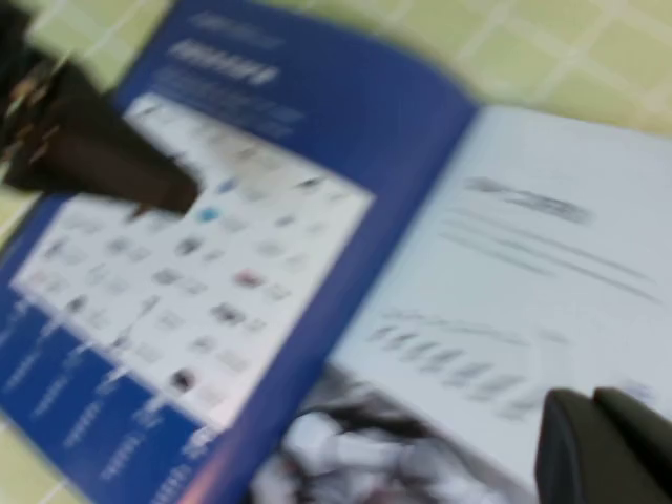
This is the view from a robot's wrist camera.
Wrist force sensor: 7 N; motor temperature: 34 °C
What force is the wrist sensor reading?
7 N
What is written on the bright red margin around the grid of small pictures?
That margin is blue, not red, and its text is too blurry to read.
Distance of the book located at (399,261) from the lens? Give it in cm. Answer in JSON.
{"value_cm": 31.7}
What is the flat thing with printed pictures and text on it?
It is an open book or booklet.
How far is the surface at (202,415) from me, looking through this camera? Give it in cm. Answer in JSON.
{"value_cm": 31.2}
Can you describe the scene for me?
An open booklet lies on a pale yellow-green surface with a checked pattern. One page is blue with a white panel of small pictures, and the other is white with lines of text and a dark photo at the bottom. Dark gripper parts reach in from the upper left and lower right, and the image is blurry.
